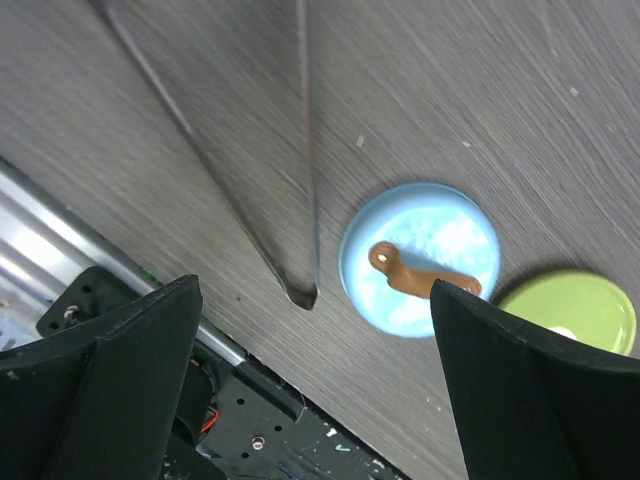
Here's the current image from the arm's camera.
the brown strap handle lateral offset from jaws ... right 57 millimetres
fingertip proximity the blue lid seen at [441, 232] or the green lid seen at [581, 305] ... the blue lid
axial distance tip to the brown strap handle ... 53 millimetres
